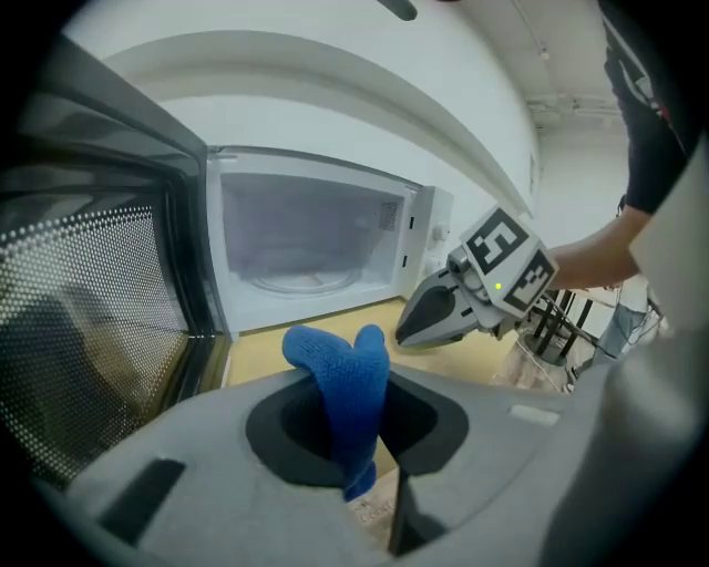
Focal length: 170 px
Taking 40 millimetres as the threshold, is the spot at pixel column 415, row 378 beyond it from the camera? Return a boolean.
True
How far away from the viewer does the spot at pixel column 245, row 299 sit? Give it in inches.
9.1 inches.
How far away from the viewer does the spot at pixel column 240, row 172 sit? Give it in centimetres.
14.6 centimetres.
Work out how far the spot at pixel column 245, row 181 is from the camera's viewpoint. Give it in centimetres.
17.4 centimetres.
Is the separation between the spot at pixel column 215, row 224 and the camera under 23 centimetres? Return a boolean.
True
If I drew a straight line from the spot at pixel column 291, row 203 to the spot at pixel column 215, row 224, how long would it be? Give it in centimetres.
31.5 centimetres.
